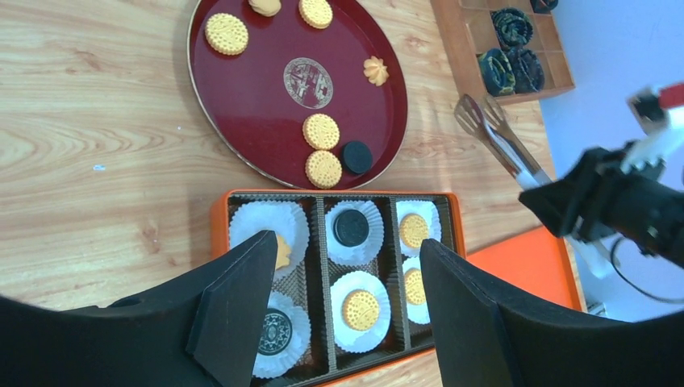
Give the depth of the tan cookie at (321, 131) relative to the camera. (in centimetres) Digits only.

43.9

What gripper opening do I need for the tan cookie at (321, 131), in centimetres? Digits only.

4.8

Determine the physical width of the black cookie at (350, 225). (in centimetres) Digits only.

4.7

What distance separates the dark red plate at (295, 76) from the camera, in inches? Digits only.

17.6

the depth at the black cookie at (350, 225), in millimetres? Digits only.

437

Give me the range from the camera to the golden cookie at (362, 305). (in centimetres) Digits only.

42.6

